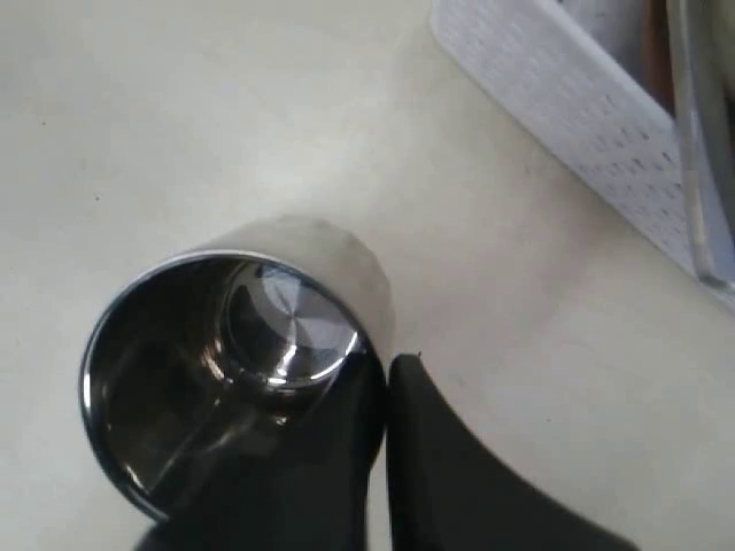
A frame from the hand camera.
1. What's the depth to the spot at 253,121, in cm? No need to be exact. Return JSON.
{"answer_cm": 21}
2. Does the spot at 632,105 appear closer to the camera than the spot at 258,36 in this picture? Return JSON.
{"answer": true}
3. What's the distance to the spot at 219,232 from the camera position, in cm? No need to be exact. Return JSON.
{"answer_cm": 21}
